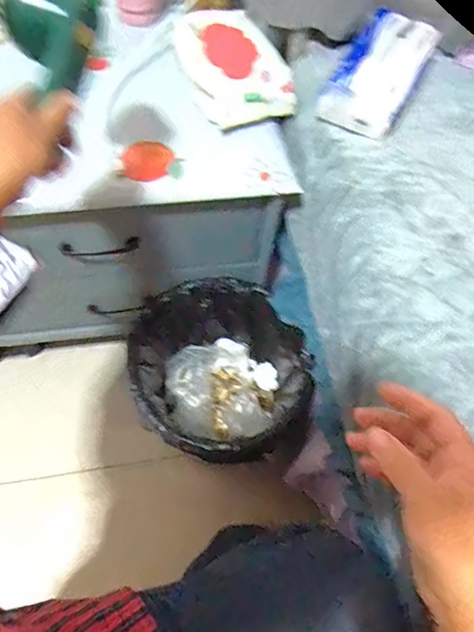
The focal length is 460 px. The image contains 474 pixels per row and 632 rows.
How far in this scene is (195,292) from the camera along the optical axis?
2.463ft

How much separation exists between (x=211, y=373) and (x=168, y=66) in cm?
50.2

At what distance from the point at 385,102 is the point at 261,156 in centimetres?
15.5

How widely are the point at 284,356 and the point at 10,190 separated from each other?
0.53 meters

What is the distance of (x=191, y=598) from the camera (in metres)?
0.41

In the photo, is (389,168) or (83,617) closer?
(83,617)

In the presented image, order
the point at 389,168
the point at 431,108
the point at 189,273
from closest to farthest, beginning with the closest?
the point at 389,168 → the point at 431,108 → the point at 189,273

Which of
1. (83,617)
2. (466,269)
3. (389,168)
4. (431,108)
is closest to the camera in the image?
(83,617)

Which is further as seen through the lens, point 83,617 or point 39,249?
point 39,249

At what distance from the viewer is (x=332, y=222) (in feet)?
1.78

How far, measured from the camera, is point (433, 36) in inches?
22.26

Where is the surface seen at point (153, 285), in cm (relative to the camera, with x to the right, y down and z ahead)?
(-13.4, -4.9, 73.3)

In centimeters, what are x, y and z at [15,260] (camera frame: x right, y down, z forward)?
(-16.5, -4.2, 34.0)

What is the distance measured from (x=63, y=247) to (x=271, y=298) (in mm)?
305

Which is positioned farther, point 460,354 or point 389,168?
point 389,168

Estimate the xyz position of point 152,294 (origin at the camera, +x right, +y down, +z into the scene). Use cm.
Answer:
(-13.6, -3.5, 74.1)

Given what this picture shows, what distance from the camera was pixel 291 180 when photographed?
579mm

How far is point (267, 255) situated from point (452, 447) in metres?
0.48

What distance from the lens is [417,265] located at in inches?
18.69

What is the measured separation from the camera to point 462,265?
1.541 feet

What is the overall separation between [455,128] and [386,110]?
0.319ft

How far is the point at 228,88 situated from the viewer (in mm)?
595

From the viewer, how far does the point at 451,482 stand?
0.26 m
